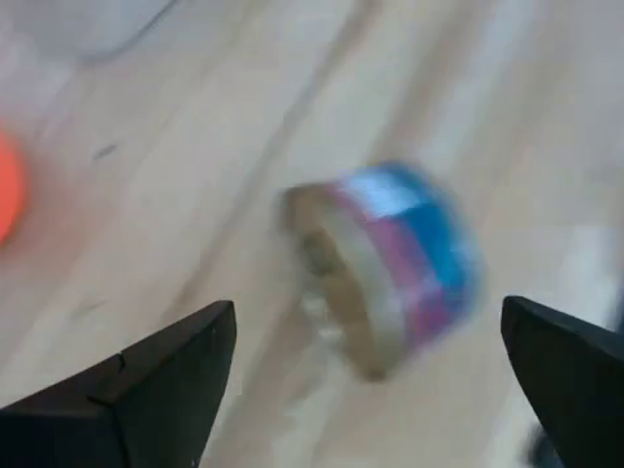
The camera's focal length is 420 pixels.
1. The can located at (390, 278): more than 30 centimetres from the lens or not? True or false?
false
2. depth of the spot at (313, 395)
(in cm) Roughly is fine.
21
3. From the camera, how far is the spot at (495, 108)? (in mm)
239
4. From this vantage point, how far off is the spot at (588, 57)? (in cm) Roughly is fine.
26
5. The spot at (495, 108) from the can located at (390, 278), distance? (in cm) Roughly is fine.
16
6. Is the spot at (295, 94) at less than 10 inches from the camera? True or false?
true
